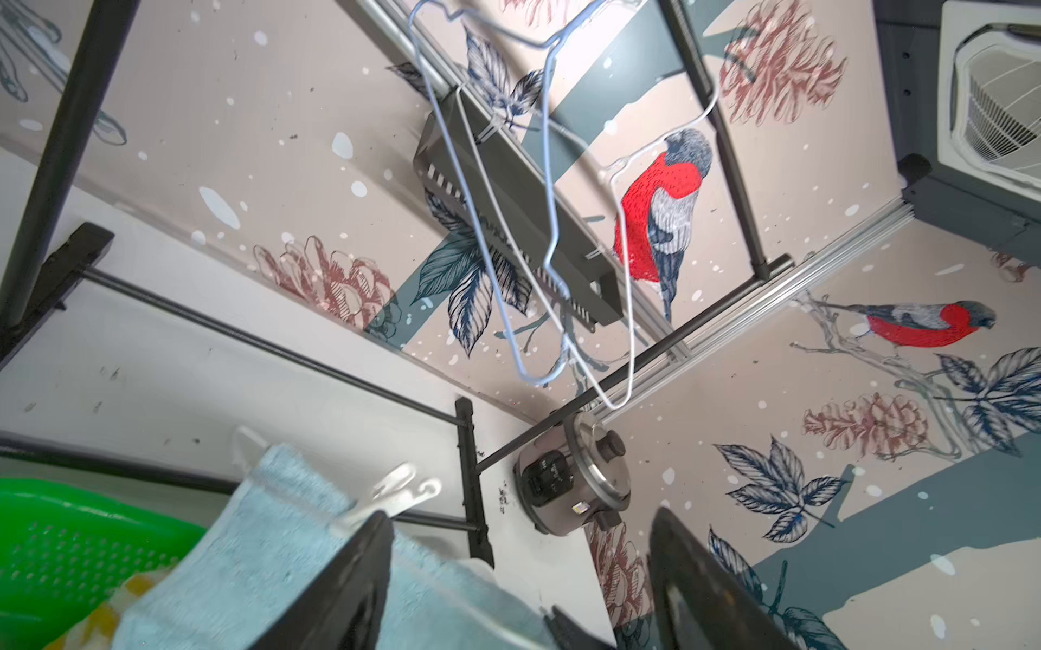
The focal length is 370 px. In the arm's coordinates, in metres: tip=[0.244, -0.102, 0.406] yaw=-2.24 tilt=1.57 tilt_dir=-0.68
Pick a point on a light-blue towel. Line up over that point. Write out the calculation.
Light-blue towel: at (265, 549)
Spot straight below the gripper: below the image
Error right in the image ≈ -0.008 m
Error up in the image ≈ 0.075 m
Image right, in the arm's axes = (cos(yaw), sin(yaw)) = (cos(-2.24), sin(-2.24)) = (-0.620, -0.784)
Image up, in the arm's axes = (-sin(yaw), cos(yaw)) = (0.784, -0.620)
Move = error right · image right + error up · image up = -0.008 · (-0.620, -0.784) + 0.075 · (0.784, -0.620) = (0.064, -0.040) m
Goal = tip + move = (0.244, -0.102) + (0.064, -0.040) = (0.308, -0.142) m
Distance to move = √(0.064² + (-0.040)²) = 0.075 m
Lined up before the move (within 0.02 m)? 0.075 ≥ 0.02, so no
